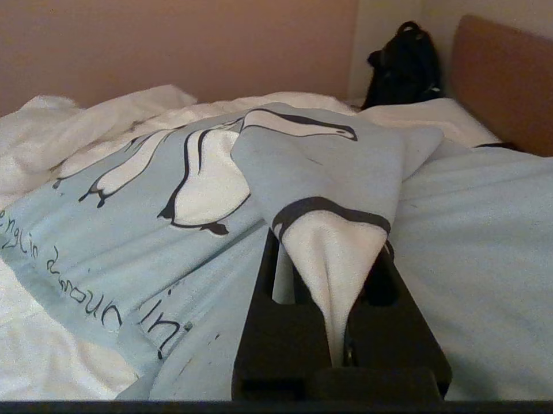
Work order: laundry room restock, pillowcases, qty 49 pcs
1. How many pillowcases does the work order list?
49 pcs
2. the depth at the black bag at (405, 62), in m?
Approximately 1.7 m.
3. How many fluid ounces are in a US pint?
There are 16 US fluid ounces in a US pint.
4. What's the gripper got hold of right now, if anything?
It's holding a pinched-up fold of light blue printed fabric.
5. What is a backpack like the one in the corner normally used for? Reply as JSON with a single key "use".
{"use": "carrying personal belongings"}
6. Tell me: point (132, 41) or point (80, 356), which is nearer the camera?
Point (80, 356).
7. Find the distance between point (291, 65) and the camera. Give it in m.
Approximately 2.1 m.
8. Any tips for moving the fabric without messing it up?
Lift slowly, don't yank it
